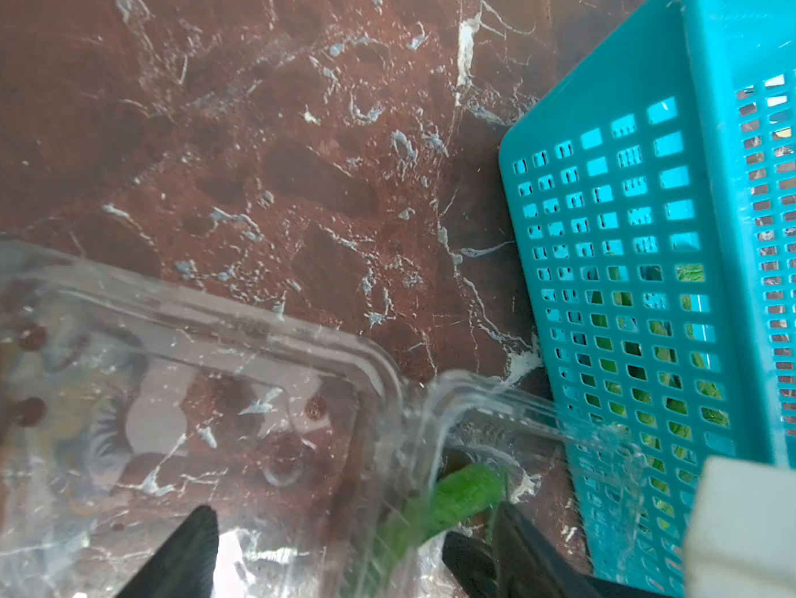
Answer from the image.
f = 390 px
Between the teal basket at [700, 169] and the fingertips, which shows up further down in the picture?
the fingertips
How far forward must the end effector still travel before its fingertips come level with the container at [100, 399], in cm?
~3.7 cm
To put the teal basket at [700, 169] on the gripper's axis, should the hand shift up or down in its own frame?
up
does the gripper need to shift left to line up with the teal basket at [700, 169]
no
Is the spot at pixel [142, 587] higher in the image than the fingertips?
no
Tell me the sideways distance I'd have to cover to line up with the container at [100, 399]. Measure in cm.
left 8.3 cm
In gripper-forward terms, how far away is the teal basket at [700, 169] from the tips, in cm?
~6.1 cm
